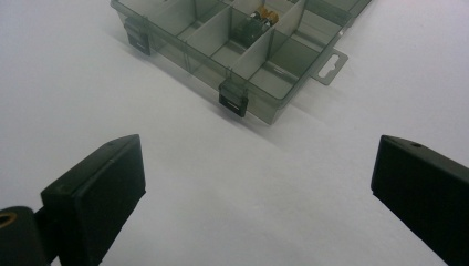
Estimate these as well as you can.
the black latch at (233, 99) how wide Around 2.8 centimetres
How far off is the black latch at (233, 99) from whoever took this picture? Around 19.5 centimetres
